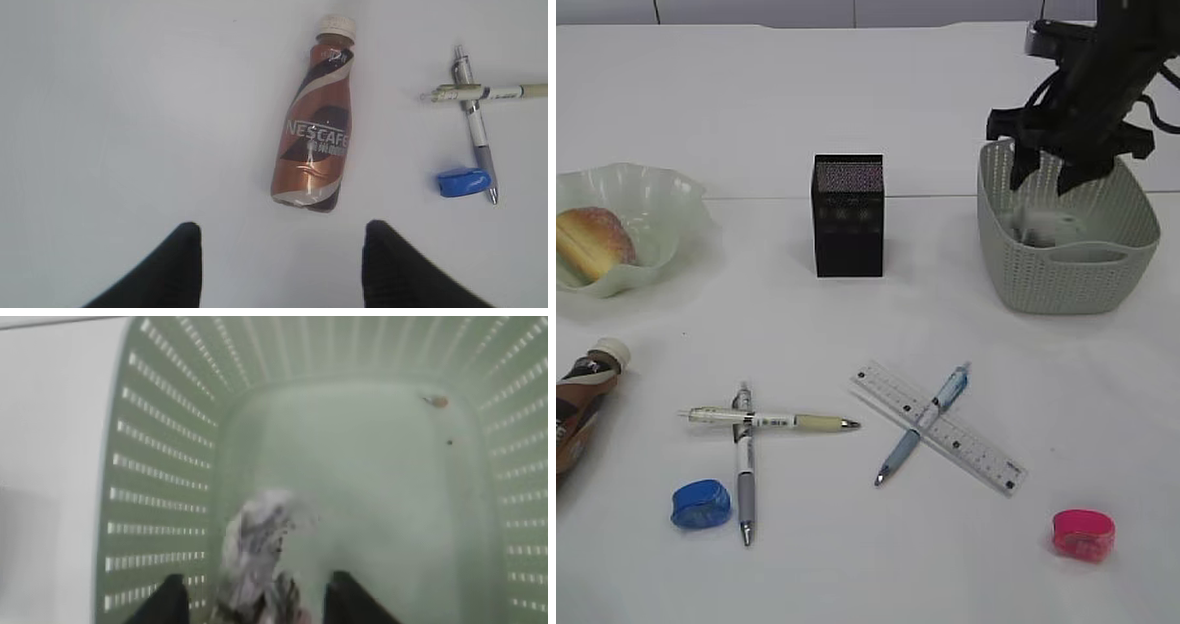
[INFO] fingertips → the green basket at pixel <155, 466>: 3.0 inches
